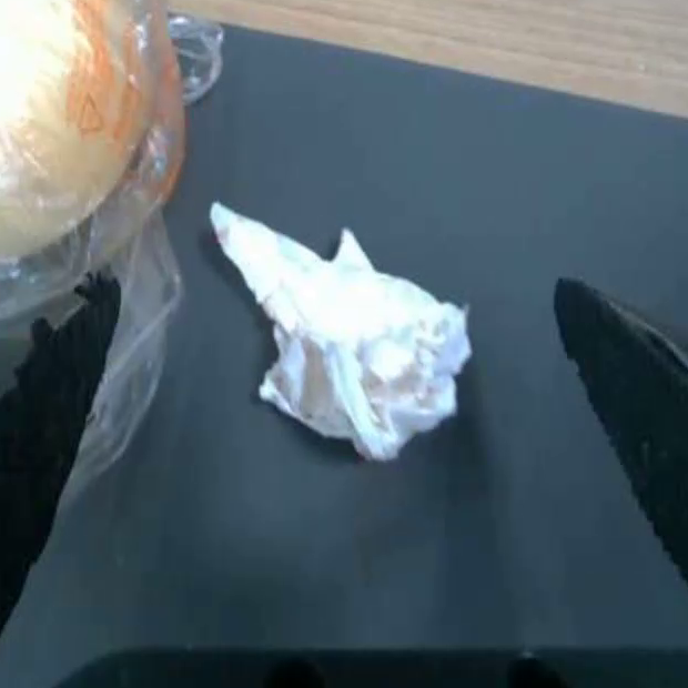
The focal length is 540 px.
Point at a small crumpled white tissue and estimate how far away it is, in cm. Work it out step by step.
Pixel: (363, 346)
Opposite edges: (240, 273), (455, 410)
Apparent size = √((455 - 240)² + (410 - 273)²) = 255 px
Physical size ≈ 6.2 cm
Distance from the camera = focal length × physical size / apparent size = 540 × 6.2 / 255 = 13.1 cm
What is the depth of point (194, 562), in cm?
12.2
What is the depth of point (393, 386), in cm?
12.7
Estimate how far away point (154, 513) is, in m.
0.125
